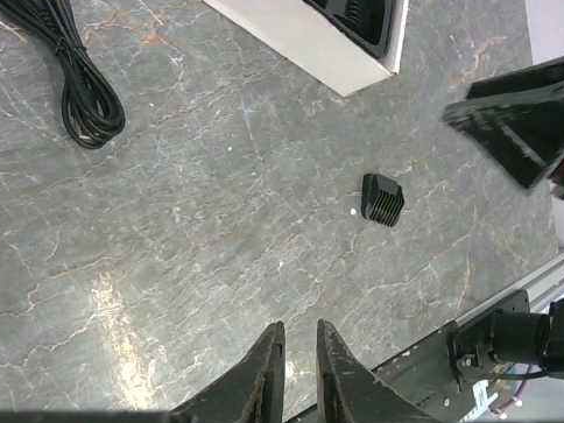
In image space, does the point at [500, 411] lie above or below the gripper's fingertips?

below

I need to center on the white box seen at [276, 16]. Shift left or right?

left

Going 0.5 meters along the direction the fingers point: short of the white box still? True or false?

false

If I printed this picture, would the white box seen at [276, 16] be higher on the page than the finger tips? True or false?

true

